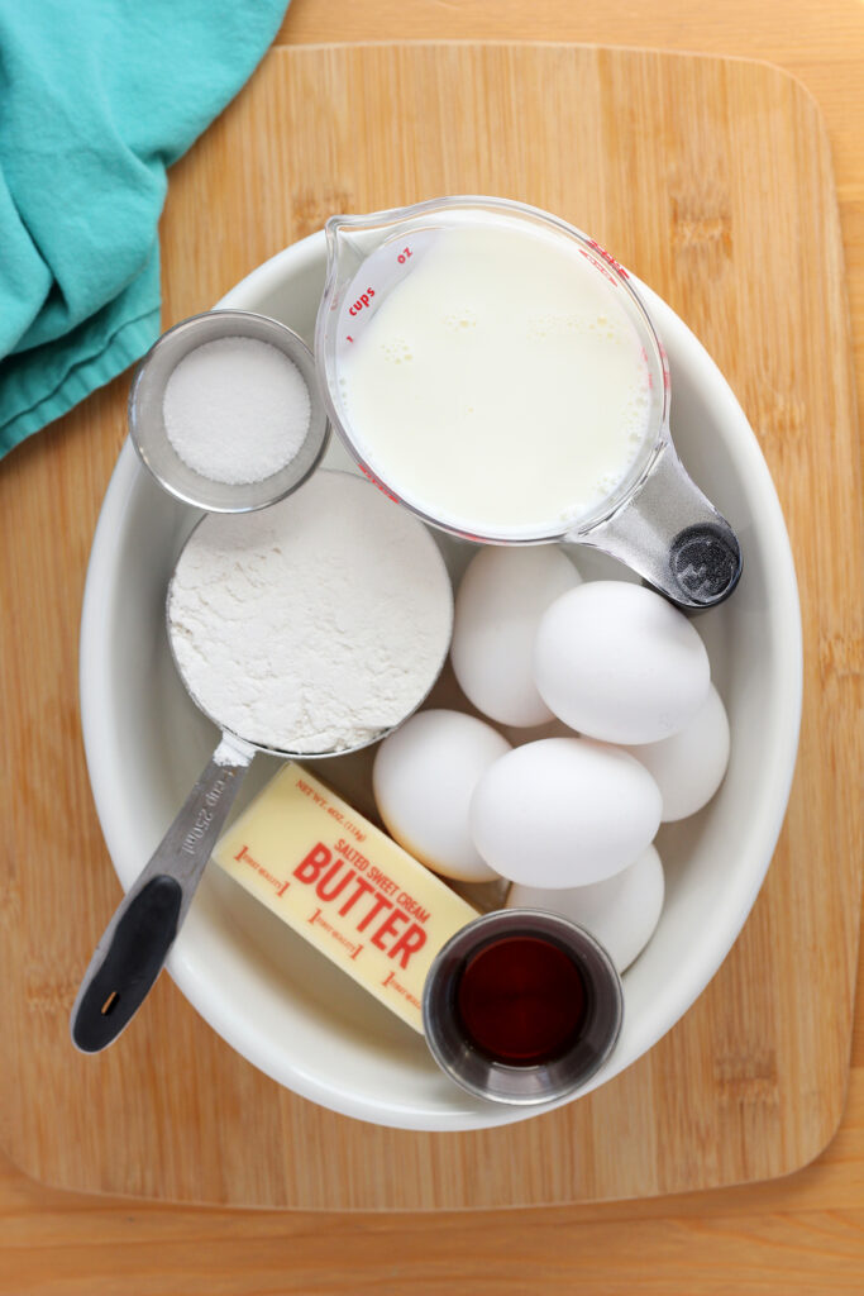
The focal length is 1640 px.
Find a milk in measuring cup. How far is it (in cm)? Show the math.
Position in the image: (497, 382)
Edge pixels: (404, 239), (583, 515)
Size in the image = sqrt((583 - 404)^2 + (515 - 239)^2) = 329 px
True size: about 9.7 cm
Distance from the camera = focal length * true size / size in the image = 1640 * 9.7 / 329 = 48.4 cm
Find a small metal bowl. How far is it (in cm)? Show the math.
Position in the image: (157, 430)
Edge pixels: (199, 317), (239, 510)
Size in the image = sqrt((239 - 199)^2 + (510 - 317)^2) = 197 px
True size: about 6.0 cm
Distance from the camera = focal length * true size / size in the image = 1640 * 6.0 / 197 = 49.9 cm
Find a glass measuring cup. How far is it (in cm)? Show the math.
Position in the image: (645, 484)
Edge pixels: (330, 219), (731, 589)
Size in the image = sqrt((731 - 330)^2 + (589 - 219)^2) = 546 px
True size: about 16.1 cm
Distance from the camera = focal length * true size / size in the image = 1640 * 16.1 / 546 = 48.4 cm
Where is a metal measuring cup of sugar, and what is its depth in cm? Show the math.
Position in the image: (222, 781)
Edge pixels: (74, 1042), (396, 509)
Size in the image = sqrt((396 - 74)^2 + (1042 - 509)^2) = 623 px
True size: about 18.0 cm
Distance from the camera = focal length * true size / size in the image = 1640 * 18.0 / 623 = 47.4 cm
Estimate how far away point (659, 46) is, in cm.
52.1
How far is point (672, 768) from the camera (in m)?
0.499
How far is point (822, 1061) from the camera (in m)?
0.529
